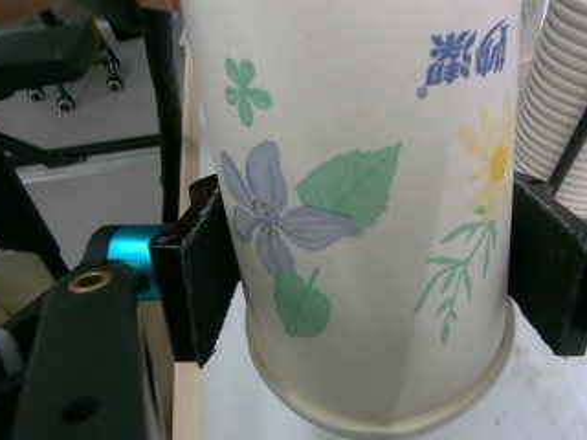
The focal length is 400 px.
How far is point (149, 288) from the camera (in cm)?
8.1
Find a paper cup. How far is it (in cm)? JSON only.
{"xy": [358, 94], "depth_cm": 5.9}
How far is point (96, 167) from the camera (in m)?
1.395
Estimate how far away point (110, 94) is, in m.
1.761
